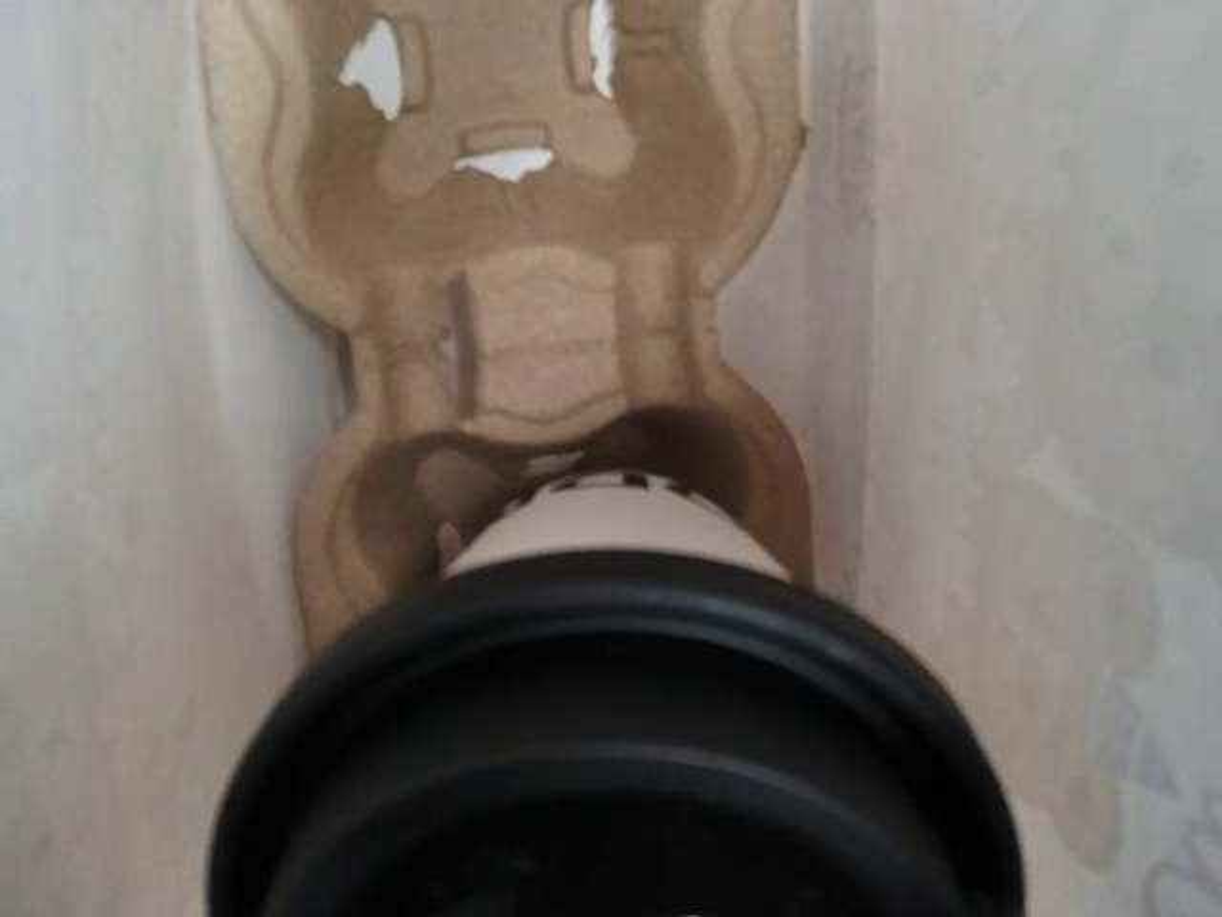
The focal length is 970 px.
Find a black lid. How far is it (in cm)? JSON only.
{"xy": [613, 734], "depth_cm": 7.8}
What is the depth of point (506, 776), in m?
0.077
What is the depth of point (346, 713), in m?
0.090
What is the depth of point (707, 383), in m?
0.199
